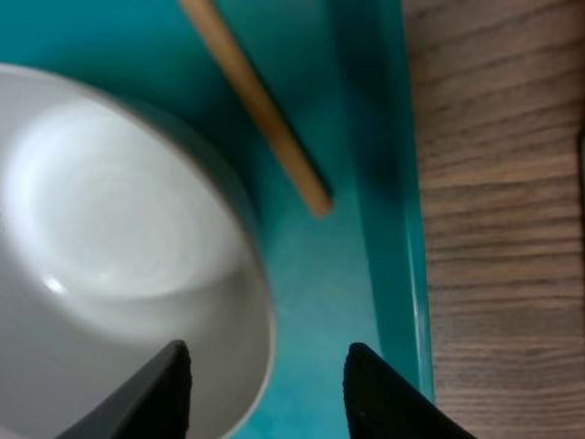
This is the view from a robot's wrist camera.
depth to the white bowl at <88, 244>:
139 millimeters
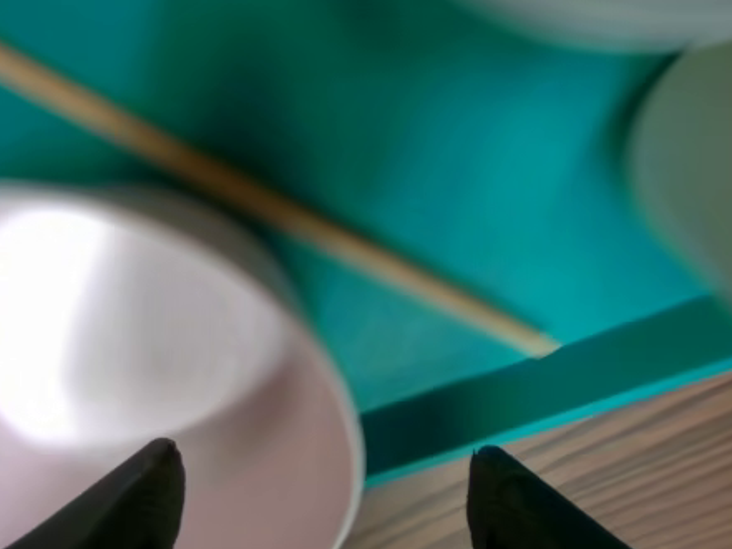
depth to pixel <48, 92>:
119 millimeters
